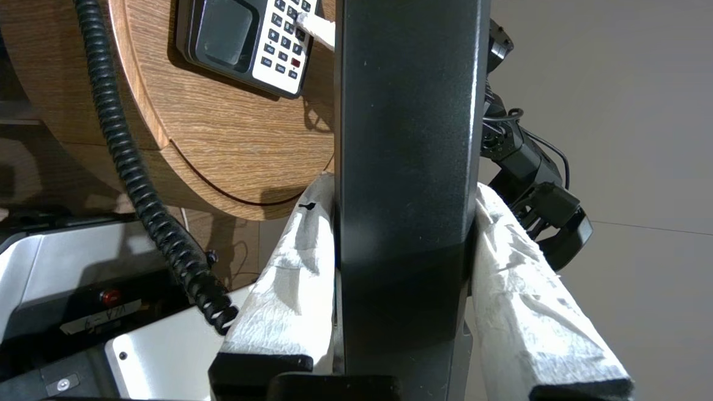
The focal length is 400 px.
(1) Depth of the phone handset at (407, 136) from the viewer?
Solution: 10.9 centimetres
(2) What depth does the camera see the surface at (705, 251) at?
Solution: 75.3 centimetres
(3) Which is nearer to the camera, would you say: the surface at (190, 106) or the surface at (5, 344)?
Solution: the surface at (190, 106)
(4) If I'm looking through this camera, how far away is the surface at (264, 155)?
Solution: 43.4 centimetres
(5) How far is the surface at (314, 133) from where the picture was taken?
Solution: 51.1 centimetres
(6) Judge whether the surface at (32, 78) lies more than 60 centimetres away from the camera.
Solution: no
(7) In this picture, how far from the camera is the surface at (641, 207)?
Solution: 81.1 centimetres
